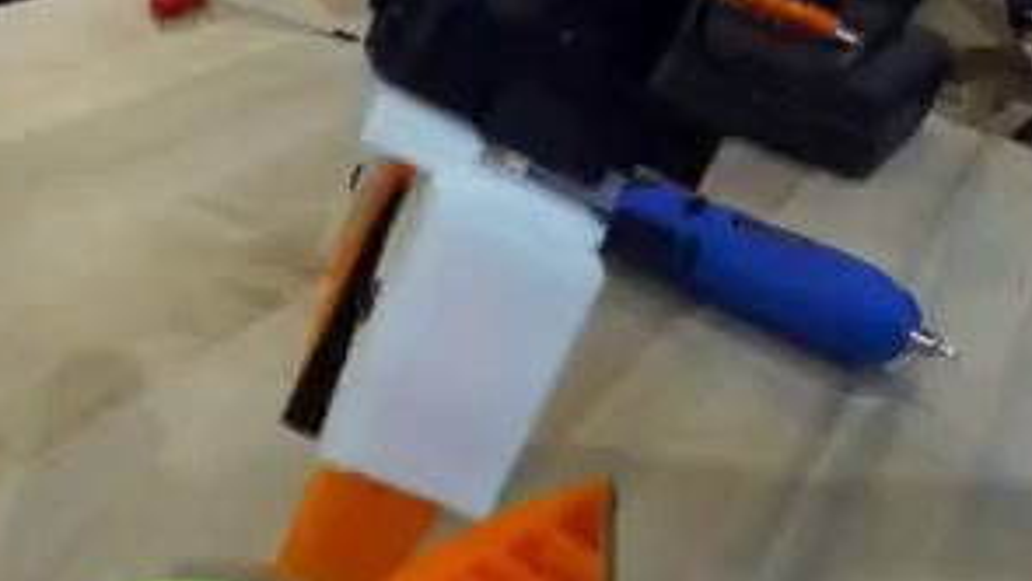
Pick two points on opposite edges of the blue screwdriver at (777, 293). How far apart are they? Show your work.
Actual size: about 4.4 cm
Edges: (761, 328), (802, 239)
Size in pixels = sqrt((802 - 761)^2 + (328 - 239)^2) = 98 px
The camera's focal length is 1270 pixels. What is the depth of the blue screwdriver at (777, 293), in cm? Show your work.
Distance from the camera = focal length * actual size / size in pixels = 1270 * 4.4 / 98 = 57.0 cm
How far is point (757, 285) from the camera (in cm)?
57.9
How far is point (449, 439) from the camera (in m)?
0.26
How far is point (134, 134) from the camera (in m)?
0.64
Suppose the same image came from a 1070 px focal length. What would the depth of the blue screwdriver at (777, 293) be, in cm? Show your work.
Distance from the camera = focal length * actual size / size in pixels = 1070 * 4.4 / 98 = 48.0 cm
